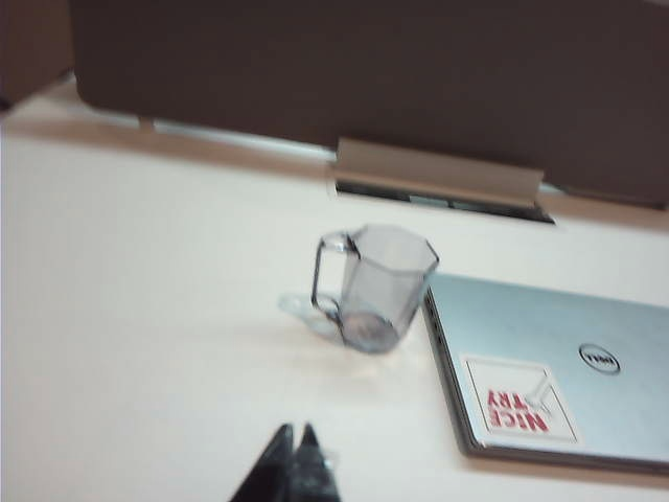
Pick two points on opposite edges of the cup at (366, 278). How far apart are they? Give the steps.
True span ≈ 11.5 cm
Edge pixels: (341, 337), (390, 226)
Apparent span = √((390 − 341)² + (337 − 226)²) = 121 px
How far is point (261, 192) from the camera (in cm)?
68.5
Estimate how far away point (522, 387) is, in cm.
42.4
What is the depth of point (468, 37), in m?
0.726
